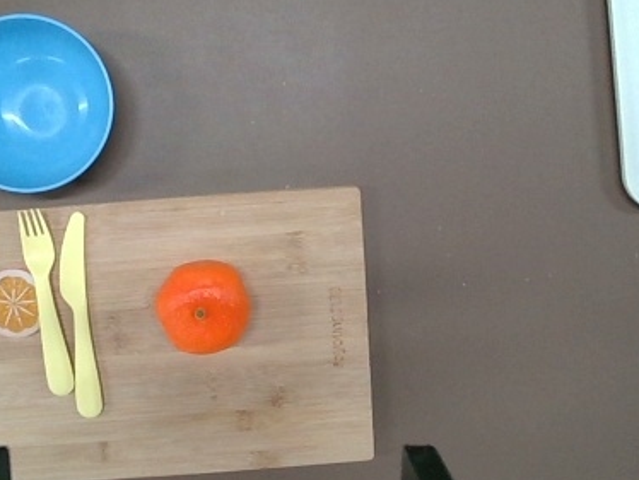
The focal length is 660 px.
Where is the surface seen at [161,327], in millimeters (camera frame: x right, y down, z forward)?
(-133, 73, 550)

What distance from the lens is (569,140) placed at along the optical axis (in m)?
0.586

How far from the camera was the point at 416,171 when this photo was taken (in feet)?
1.880

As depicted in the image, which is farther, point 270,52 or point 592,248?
point 592,248

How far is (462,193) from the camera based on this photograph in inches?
22.85

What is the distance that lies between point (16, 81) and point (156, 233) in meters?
0.167

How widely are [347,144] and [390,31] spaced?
0.100 meters

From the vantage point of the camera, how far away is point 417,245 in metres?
0.581

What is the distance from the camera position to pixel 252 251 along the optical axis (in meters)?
0.552

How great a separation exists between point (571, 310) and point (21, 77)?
1.658ft

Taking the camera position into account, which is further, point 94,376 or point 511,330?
point 511,330

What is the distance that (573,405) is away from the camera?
0.615 meters

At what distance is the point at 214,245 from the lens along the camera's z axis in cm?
54.7

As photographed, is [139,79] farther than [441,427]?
No

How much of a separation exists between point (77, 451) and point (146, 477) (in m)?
0.063

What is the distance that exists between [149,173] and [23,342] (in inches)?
6.98

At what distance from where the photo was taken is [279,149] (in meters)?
0.556

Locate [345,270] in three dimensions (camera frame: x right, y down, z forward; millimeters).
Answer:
(21, 25, 562)

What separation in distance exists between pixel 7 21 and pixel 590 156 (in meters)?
0.489

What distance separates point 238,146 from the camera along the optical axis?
21.72 inches

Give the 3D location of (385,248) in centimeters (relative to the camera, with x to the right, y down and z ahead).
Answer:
(5.5, 0.7, 57.8)
